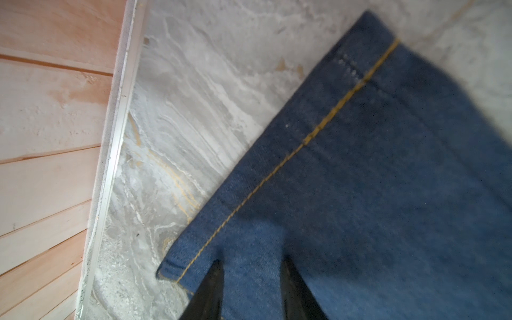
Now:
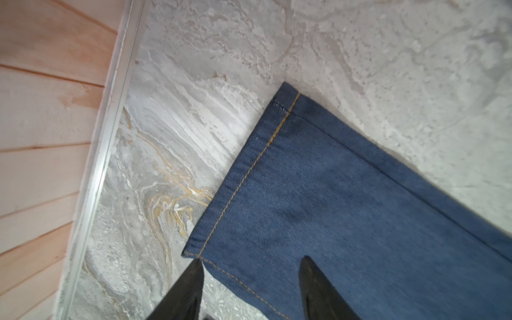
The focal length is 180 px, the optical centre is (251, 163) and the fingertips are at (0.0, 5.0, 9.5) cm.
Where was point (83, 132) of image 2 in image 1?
[89, 134]
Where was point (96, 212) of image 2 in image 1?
[102, 242]
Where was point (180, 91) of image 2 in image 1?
[215, 93]
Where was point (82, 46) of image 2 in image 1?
[76, 16]
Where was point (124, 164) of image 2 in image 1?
[132, 193]
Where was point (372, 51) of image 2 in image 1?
out of view
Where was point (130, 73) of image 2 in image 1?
[138, 58]
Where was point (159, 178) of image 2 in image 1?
[178, 218]
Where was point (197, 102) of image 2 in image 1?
[243, 114]
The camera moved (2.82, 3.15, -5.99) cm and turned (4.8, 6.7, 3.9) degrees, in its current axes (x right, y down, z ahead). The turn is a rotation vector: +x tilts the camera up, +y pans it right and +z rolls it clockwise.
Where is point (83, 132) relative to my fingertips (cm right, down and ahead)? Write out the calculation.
In image 1: (89, 134)
Lens distortion: small
Corrected for the turn = (89, 134) rotated by (-4.8, -6.7, -3.9) degrees = (46, 160)
Parallax in x = 46 − 83 = -37 px
Pixels from centre = 46 − 251 = -205 px
Depth = (focal length × move right − pixels from centre × move ahead) / parallax = (180 × 2.82 − (-205) × (-5.99)) / (-37) = (507.6 − 1227.95) / (-37) = -720.35 / (-37) = 19.5 cm
Right of the camera ≈ -18.3 cm
Down from the camera ≈ -3.2 cm
From the fingertips = (right, down, depth) − fingertips = (-18.3, -3.2, 19.5) − (0.0, 5.0, 9.5) = (-18.3, -8.2, 10.0) cm
Between the fingers? no
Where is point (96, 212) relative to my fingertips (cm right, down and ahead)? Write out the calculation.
In image 1: (102, 242)
Lens distortion: small
Corrected for the turn = (102, 242) rotated by (-4.8, -6.7, -3.9) degrees = (61, 284)
Parallax in y = 284 − 212 = 72 px
Pixels from centre = 284 − 163 = 121 px
Depth = (focal length × move down − pixels from centre × move ahead) / parallax = (180 × 3.15 − 121 × (-5.99)) / 72 = (567 − (-724.79)) / 72 = 1291.79 / 72 = 17.9 cm
Right of the camera ≈ -15.4 cm
Down from the camera ≈ 4.5 cm
From the fingertips = (right, down, depth) − fingertips = (-15.4, 4.5, 17.9) − (0.0, 5.0, 9.5) = (-15.4, -0.5, 8.4) cm
Between the fingers? no
